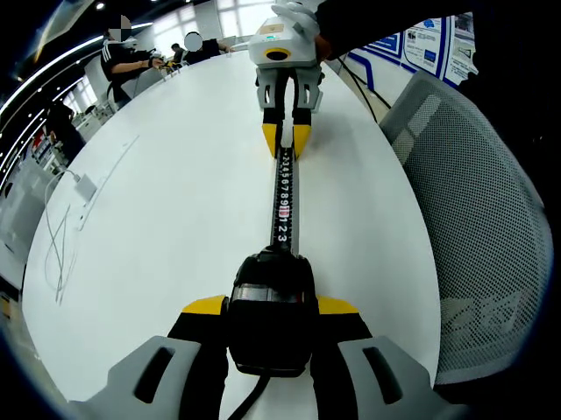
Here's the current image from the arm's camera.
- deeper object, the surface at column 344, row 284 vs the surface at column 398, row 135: the surface at column 398, row 135
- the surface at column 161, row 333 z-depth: 13.7 cm
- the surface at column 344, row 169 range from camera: 24.0 cm
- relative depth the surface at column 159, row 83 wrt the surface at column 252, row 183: 58.7 cm
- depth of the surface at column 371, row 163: 24.5 cm
